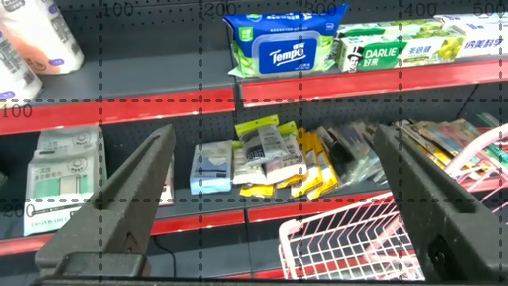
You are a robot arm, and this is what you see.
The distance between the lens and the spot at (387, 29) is 19.0 inches.
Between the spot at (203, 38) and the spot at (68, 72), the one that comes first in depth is the spot at (68, 72).
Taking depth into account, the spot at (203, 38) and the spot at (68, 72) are 11.2 inches apart.
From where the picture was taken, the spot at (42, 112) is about 17.3 inches away.
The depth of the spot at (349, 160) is 31.2 inches.
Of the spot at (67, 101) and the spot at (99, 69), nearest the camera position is the spot at (67, 101).
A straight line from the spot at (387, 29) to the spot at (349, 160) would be 16.1 inches long.
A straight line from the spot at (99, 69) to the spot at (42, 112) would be 5.1 inches long.
